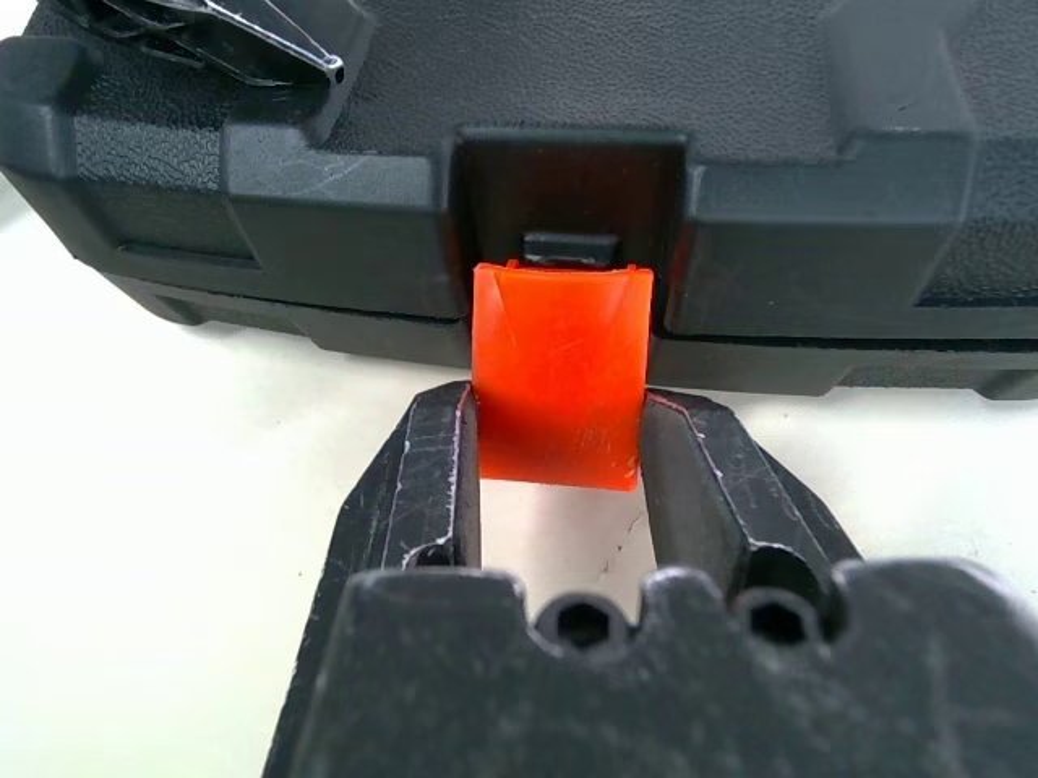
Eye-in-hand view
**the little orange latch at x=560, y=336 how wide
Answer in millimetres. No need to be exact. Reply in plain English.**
The physical width of the little orange latch at x=560, y=336 comes out to 27 mm.

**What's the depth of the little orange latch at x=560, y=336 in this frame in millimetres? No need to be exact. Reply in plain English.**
Along the camera's viewing axis, the little orange latch at x=560, y=336 is 101 mm out.

